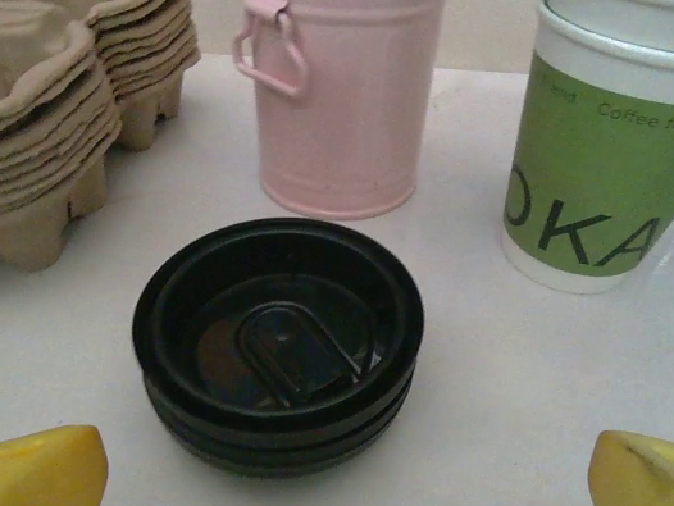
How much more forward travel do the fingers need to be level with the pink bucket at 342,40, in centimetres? About 15.3 centimetres.
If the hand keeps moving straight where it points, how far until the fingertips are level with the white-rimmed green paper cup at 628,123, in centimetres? 10.4 centimetres in the pointing direction.
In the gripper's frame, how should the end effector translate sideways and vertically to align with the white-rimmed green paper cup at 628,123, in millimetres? The gripper should go 93 millimetres right and 42 millimetres up.
